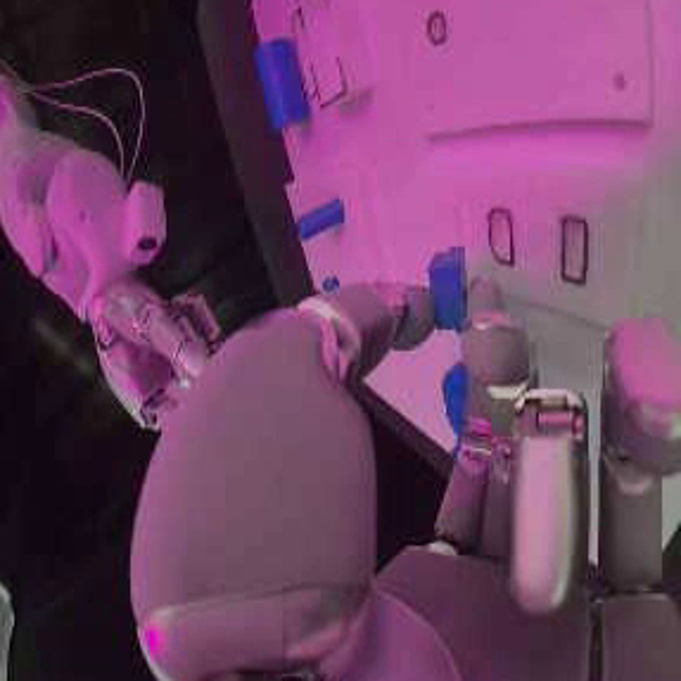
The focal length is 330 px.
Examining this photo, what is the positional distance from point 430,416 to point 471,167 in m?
0.20

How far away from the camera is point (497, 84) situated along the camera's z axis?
105 mm

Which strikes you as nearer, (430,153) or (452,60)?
(452,60)

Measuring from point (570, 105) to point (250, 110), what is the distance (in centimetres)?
40.4

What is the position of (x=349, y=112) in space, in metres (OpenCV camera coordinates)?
(0.001, -0.127, 0.207)

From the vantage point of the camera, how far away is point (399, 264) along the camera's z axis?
0.22 metres

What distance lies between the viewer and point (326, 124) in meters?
0.24

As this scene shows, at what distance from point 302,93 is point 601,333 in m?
0.25

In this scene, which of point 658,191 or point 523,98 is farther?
point 523,98

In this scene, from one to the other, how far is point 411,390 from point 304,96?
0.760 feet

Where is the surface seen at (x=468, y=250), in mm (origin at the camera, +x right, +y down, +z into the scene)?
(66, -39, 157)

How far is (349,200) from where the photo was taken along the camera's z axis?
0.24 metres

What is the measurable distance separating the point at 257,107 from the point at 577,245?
38.7 cm

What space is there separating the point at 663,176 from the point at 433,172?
0.11m

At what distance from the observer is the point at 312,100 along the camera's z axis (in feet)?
0.79

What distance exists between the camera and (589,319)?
0.11 m

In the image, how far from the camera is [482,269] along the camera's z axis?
0.15 m

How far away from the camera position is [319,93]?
19.9 cm

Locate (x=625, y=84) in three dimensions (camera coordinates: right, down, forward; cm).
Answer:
(8.5, -7.0, 6.3)

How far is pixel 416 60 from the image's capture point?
13.7 centimetres

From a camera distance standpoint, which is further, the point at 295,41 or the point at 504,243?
the point at 295,41

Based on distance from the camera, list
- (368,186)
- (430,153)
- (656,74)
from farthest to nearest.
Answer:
(368,186) → (430,153) → (656,74)

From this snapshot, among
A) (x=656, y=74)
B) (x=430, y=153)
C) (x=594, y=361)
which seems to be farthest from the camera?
(x=430, y=153)
